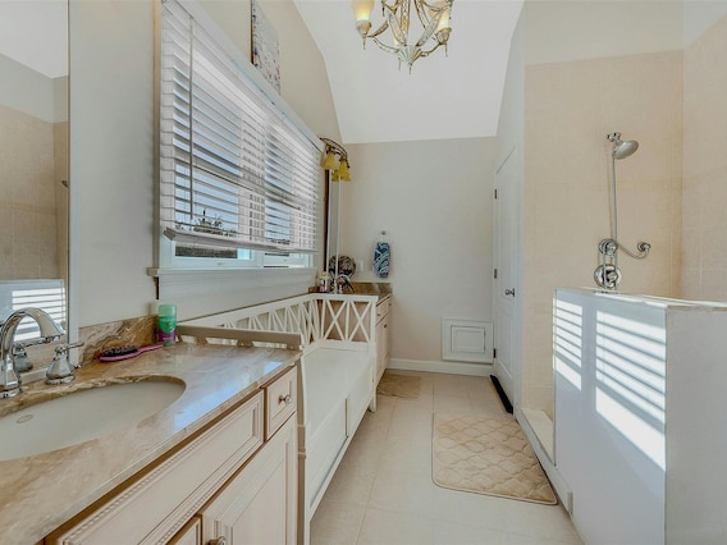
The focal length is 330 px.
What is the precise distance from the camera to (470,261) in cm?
346

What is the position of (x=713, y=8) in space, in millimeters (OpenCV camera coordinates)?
(2075, -1568, 1988)

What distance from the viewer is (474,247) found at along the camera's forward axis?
135 inches

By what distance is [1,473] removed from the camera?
465 millimetres

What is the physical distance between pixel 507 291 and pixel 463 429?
1.16m

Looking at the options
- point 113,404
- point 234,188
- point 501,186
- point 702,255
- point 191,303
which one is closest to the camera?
point 113,404

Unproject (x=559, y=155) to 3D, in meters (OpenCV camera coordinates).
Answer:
(1.39, -0.83, 2.35)

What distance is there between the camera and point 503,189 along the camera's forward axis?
2983mm

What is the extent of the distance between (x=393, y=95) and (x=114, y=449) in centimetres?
344

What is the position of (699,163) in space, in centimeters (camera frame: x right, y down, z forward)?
(211, -69, 210)

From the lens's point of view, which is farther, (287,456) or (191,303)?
(191,303)

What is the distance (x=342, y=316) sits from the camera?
278 cm

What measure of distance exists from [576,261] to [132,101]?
266cm

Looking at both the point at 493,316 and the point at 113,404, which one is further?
the point at 493,316

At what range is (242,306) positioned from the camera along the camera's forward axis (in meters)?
1.83

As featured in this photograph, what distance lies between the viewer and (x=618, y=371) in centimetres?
115

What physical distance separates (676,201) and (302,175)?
264 cm

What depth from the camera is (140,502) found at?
1.79ft

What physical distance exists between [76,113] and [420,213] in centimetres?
297

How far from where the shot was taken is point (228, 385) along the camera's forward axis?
0.83m

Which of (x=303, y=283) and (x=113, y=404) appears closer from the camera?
(x=113, y=404)

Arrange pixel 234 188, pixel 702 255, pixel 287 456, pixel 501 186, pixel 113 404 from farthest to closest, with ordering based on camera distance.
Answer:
pixel 501 186 > pixel 702 255 > pixel 234 188 > pixel 287 456 > pixel 113 404

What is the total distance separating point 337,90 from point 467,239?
202 cm
